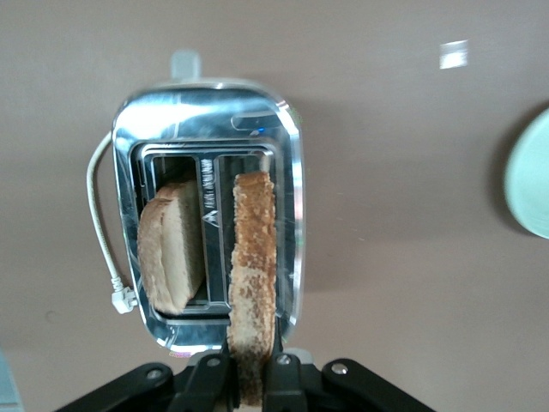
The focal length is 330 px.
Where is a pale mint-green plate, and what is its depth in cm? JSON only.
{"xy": [527, 173], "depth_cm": 44.1}
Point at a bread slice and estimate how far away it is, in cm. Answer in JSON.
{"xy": [170, 252], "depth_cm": 25.3}
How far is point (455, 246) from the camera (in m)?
0.483
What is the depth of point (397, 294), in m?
0.507
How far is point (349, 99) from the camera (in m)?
0.421
